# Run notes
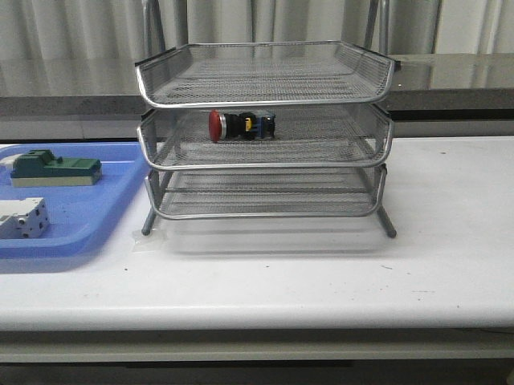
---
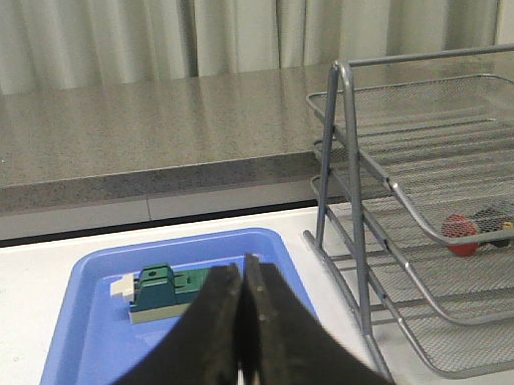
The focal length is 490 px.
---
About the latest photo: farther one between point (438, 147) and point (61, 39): Point (61, 39)
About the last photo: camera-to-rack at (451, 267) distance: 23.0 inches
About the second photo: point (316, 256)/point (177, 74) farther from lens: Point (177, 74)
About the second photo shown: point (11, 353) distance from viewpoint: 20.3 inches
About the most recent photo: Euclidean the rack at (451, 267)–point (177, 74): 33.2 inches
